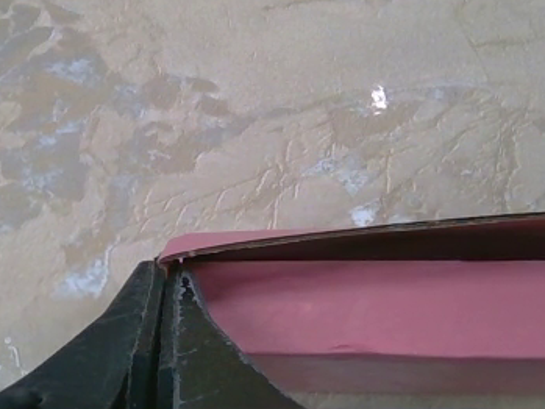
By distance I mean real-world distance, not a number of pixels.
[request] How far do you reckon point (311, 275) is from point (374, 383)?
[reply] That's roughly 0.060 m.
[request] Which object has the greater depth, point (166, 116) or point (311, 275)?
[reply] Point (166, 116).
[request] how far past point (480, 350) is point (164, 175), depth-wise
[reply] Close to 0.101 m.
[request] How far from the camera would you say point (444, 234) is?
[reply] It's about 0.155 m away.
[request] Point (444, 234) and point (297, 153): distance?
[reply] Close to 0.109 m.
